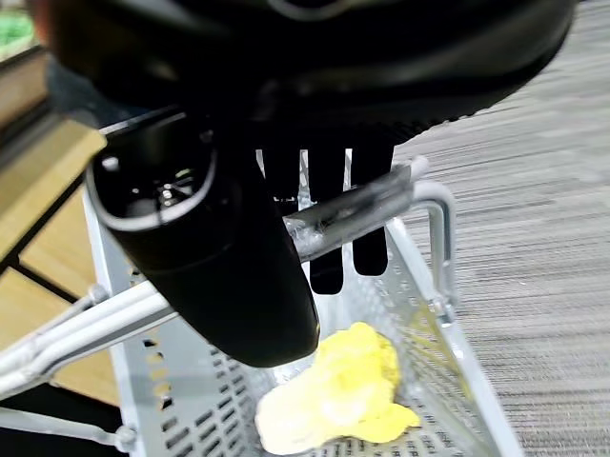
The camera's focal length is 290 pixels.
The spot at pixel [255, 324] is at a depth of 3.3 inches.
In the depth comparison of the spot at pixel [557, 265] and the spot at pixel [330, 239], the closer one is the spot at pixel [330, 239].
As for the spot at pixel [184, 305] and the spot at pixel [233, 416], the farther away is the spot at pixel [233, 416].
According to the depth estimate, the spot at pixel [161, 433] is 9.4 inches from the camera.
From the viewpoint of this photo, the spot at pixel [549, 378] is 19.1 inches away.
